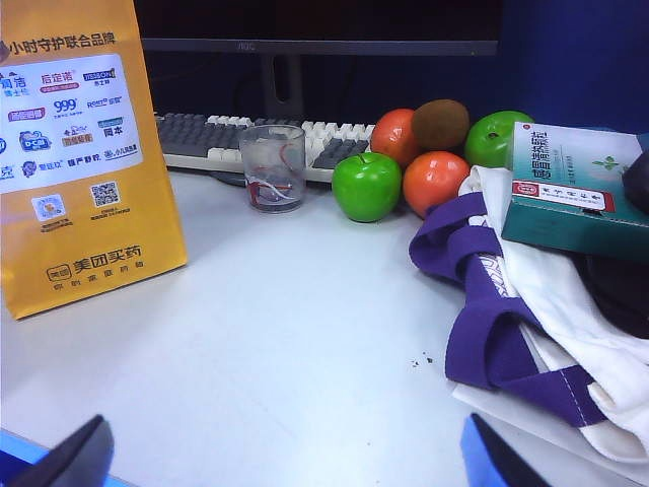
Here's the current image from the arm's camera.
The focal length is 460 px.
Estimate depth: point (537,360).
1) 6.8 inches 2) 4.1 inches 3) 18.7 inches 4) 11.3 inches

4

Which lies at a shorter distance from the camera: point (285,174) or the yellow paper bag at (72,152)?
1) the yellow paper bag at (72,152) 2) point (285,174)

1

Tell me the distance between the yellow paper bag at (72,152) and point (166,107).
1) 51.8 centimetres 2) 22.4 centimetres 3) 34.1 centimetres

1

